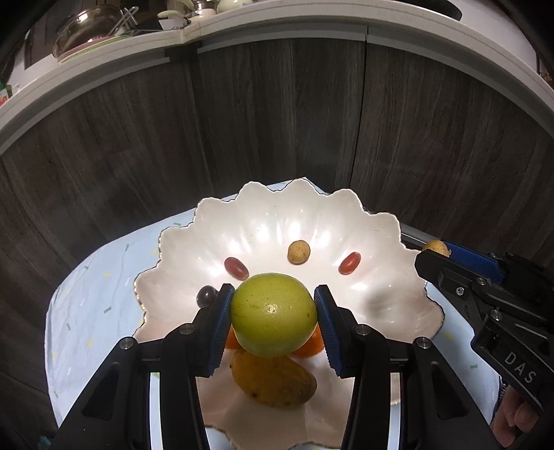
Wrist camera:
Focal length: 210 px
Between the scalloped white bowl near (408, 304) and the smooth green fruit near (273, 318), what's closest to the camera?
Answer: the smooth green fruit
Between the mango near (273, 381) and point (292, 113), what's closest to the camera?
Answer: the mango near (273, 381)
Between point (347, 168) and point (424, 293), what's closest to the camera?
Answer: point (424, 293)
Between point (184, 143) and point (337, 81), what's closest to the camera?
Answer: point (337, 81)
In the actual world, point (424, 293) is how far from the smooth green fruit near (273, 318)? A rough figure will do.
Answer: approximately 6 in
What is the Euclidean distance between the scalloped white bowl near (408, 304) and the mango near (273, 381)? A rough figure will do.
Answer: approximately 6 in
